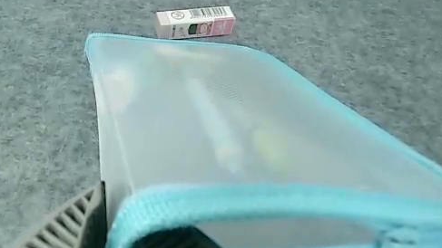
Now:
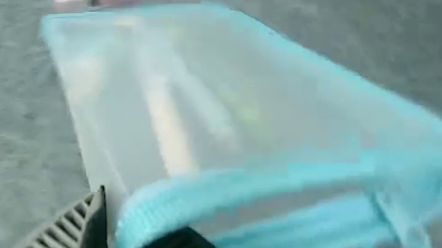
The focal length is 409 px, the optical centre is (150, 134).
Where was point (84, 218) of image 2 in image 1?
on the gripper
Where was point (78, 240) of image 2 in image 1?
on the gripper
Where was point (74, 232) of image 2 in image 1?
on the gripper
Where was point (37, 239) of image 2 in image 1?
on the gripper
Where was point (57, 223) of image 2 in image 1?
on the gripper
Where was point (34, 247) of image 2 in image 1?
on the gripper
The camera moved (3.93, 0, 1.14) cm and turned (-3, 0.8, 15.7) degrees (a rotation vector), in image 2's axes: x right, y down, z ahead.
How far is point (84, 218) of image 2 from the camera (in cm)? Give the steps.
Same point in image 1: it moves with the camera, so can't triangulate
Depth by eye ≈ 11.3 cm
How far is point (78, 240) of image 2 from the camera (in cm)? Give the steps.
Same point in image 1: it moves with the camera, so can't triangulate
Depth by eye ≈ 10.3 cm
